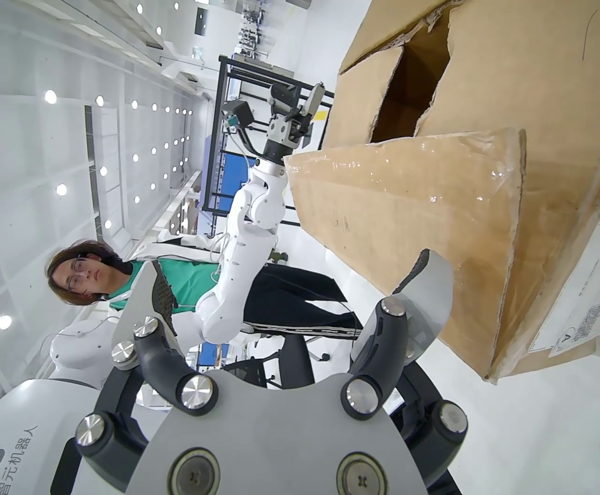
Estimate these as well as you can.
Query: What's the camera depth reading for the point at column 370, row 30, in feet?
Result: About 0.8 ft
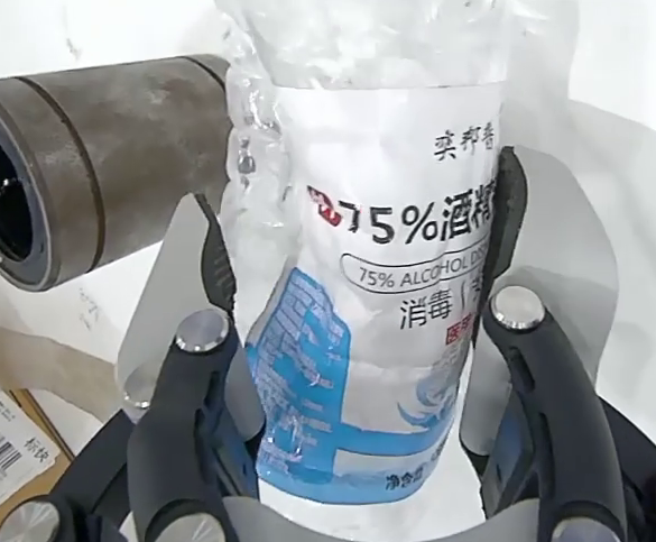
Query: What's the camera depth reading for the point at column 84, row 97, in feet?
Result: About 0.5 ft
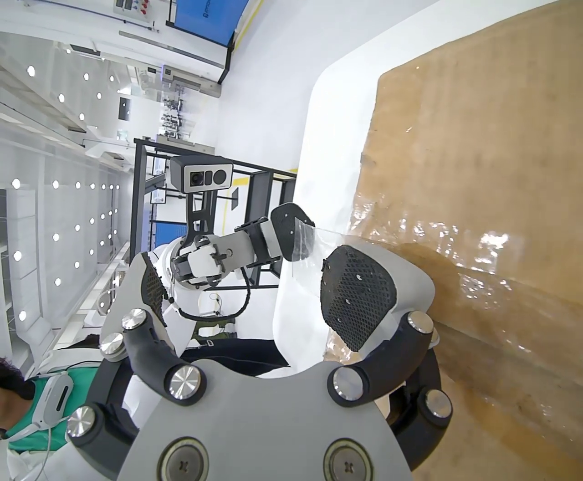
Query: What's the camera depth reading for the point at column 275, row 28, in feet?
Result: About 7.1 ft
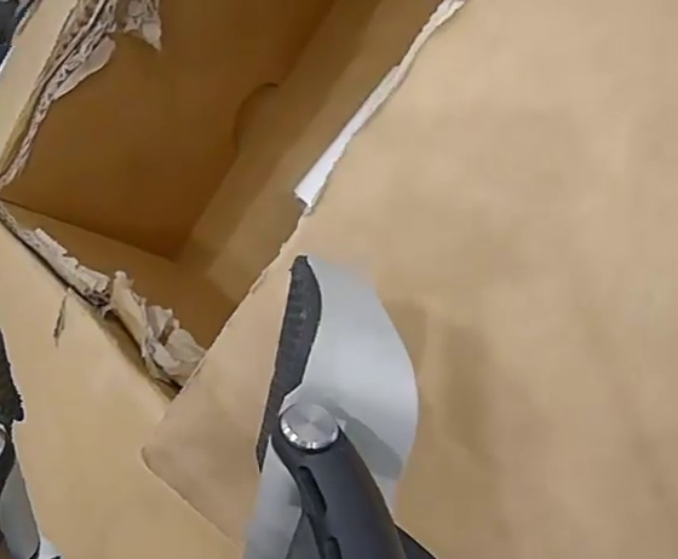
Query: What's the camera depth reading for the point at column 178, row 255, in feet?
Result: About 1.3 ft
